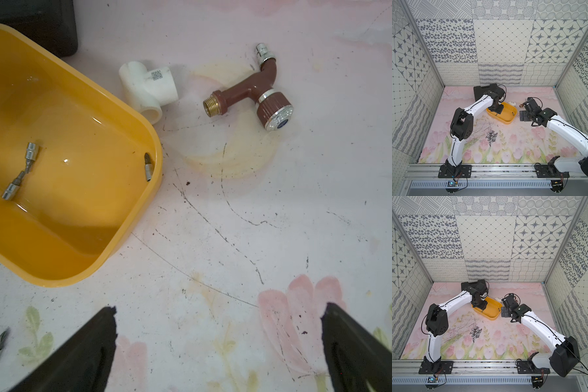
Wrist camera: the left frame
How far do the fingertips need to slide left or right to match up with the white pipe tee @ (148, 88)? 0.079 meters left
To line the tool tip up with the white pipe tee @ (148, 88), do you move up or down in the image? Up
